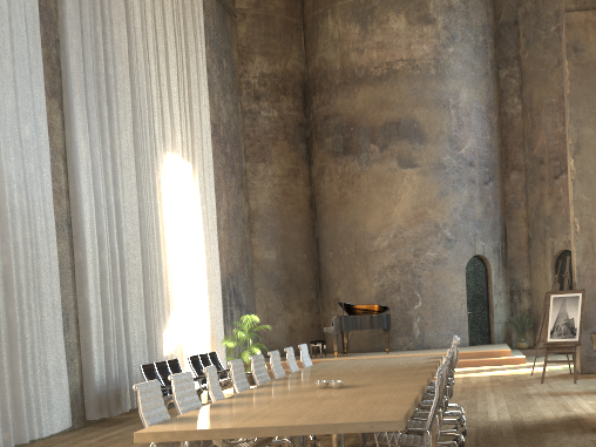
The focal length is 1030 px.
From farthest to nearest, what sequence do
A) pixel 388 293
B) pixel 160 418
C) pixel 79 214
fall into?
pixel 388 293 > pixel 79 214 > pixel 160 418

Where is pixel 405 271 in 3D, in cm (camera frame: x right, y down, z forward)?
(264, 118, 2541)

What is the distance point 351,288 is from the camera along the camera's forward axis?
26.1 metres

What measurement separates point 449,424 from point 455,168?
50.8 ft

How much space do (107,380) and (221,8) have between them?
1248 centimetres

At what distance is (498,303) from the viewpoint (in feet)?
85.7

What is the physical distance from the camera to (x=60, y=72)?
15073 mm

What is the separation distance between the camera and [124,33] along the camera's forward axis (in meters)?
17.5

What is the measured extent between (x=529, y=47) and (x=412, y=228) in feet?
18.4

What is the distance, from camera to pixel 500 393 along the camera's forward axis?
15.5 metres

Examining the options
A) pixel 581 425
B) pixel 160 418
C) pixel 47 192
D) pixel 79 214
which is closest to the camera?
pixel 160 418

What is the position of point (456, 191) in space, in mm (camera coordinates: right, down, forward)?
(3935, -778, 25689)

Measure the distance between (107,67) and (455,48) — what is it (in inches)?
468

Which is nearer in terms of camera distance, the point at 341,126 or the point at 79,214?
the point at 79,214

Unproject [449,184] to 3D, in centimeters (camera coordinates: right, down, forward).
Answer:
(375, -95, 2565)

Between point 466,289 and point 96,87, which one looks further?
point 466,289

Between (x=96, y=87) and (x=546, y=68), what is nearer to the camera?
(x=96, y=87)

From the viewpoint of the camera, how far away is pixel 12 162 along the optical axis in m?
12.8

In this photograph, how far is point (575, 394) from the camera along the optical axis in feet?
47.6

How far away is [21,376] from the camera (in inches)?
481

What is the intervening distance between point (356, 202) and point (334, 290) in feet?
7.66

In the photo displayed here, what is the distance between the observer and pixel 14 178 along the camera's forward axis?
1284cm

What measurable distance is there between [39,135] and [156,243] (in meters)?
4.74
